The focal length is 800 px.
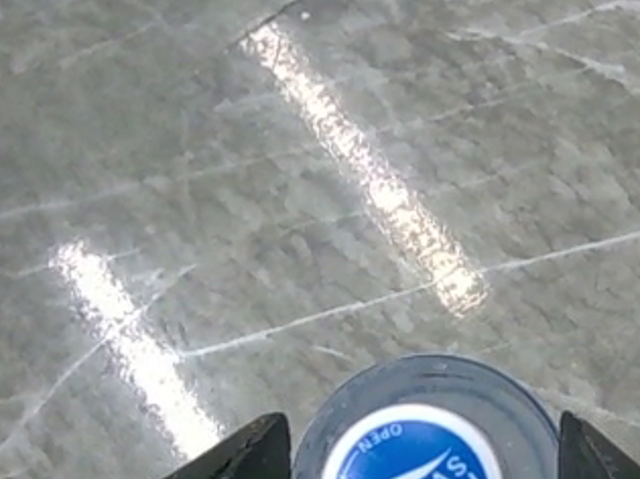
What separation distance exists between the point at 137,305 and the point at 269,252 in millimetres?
62

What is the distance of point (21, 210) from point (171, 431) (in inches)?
4.88

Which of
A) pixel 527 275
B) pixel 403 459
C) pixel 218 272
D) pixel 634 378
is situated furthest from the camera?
pixel 218 272

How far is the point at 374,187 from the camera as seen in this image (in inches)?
14.03

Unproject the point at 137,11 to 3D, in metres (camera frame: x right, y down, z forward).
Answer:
(-0.083, -0.105, 0.404)

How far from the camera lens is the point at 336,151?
365 mm

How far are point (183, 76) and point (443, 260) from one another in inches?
5.85

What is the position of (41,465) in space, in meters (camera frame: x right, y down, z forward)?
(-0.116, 0.096, 0.349)

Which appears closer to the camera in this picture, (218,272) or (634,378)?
(634,378)

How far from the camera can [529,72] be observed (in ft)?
1.18

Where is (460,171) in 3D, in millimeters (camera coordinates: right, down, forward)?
(62, -30, 351)

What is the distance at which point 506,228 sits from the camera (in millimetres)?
340

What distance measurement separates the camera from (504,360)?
1.060ft

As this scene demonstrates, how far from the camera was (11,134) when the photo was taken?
0.40m

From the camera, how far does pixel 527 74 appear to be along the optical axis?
1.176ft

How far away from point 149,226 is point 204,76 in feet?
0.24

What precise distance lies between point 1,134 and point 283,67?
0.13 meters

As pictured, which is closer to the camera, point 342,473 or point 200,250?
point 342,473

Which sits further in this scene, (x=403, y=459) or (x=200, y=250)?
(x=200, y=250)

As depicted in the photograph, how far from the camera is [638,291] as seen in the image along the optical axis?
12.62 inches

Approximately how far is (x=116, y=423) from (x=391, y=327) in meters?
0.12

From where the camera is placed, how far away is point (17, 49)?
1.345 feet

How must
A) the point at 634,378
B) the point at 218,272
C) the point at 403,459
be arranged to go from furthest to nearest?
the point at 218,272
the point at 634,378
the point at 403,459
